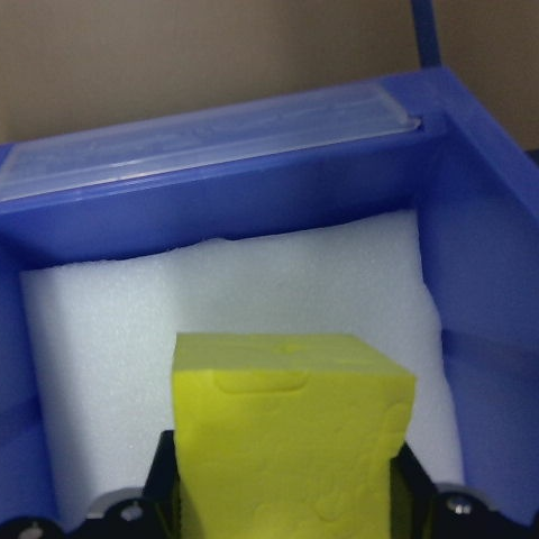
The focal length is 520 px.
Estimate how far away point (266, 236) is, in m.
0.228
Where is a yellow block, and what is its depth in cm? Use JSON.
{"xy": [291, 438], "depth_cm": 12.8}
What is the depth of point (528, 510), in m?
0.174
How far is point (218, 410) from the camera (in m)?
0.127
